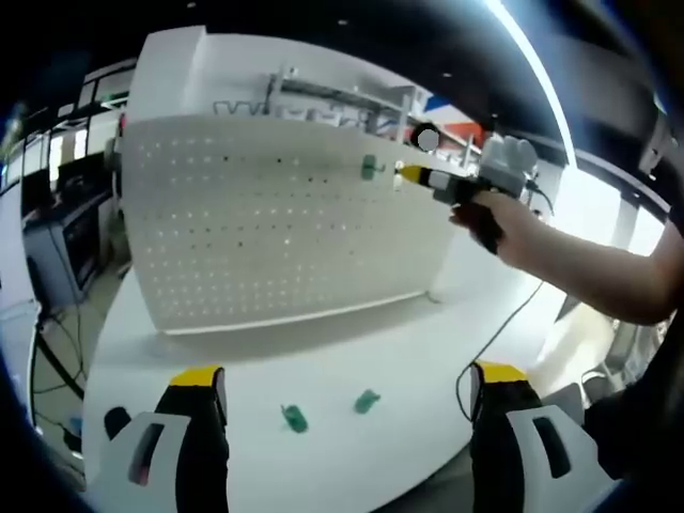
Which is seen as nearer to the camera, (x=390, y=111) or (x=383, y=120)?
(x=390, y=111)

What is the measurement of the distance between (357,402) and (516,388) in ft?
0.977

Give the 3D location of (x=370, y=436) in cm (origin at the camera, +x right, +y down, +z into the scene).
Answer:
(3.6, 25.4, 25.7)

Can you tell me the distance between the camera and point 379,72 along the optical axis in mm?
2399

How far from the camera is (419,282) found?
0.610 metres

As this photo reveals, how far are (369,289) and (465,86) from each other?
3747mm

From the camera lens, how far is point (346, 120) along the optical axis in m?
2.564

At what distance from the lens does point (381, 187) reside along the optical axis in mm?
397

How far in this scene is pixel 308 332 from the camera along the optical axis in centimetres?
43.1

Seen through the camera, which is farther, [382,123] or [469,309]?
[382,123]

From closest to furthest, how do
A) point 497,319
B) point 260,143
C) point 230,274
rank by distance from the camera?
point 260,143, point 230,274, point 497,319

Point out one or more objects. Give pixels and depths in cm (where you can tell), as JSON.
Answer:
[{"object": "cable", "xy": [495, 341]}, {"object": "white pegboard", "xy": [255, 231], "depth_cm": 32.8}, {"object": "green hook", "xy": [371, 167], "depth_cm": 36.7}, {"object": "white table", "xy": [449, 342], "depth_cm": 46.5}]

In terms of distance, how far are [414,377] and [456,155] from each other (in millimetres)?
4061

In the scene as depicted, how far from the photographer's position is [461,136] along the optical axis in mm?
3440

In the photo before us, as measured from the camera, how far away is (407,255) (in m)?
0.524

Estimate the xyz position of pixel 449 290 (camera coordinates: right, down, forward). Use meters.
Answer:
(0.341, 0.096, 0.690)

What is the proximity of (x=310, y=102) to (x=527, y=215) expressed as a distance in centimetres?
285.9

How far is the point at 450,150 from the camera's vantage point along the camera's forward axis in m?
3.232
